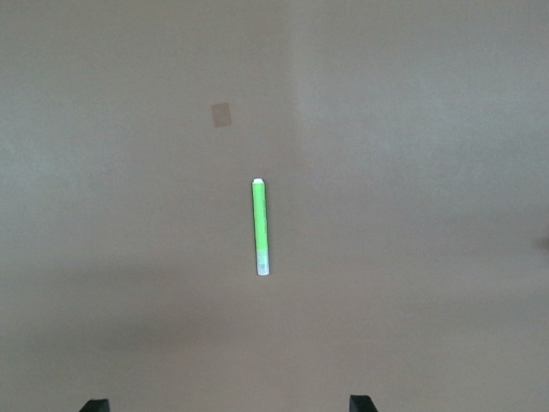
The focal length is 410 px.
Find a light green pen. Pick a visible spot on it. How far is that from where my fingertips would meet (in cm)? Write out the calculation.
Where the fingertips would meet: pixel (232, 404), depth: about 16.4 cm
Light green pen: pixel (257, 185), depth: about 54.6 cm
Forward = object depth - fingertip depth = 54.6 - 16.4 = 38.2 cm
Right of the fingertips: about 1.1 cm
Down from the fingertips: about -15.2 cm
Straight-line distance = sqrt(forward^2 + right^2 + down^2) = sqrt(38.2^2 + 1.1^2 + (-15.2)^2) = 41.1 cm
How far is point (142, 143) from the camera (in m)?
0.549
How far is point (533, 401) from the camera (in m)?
0.590
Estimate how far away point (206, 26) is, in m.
0.523
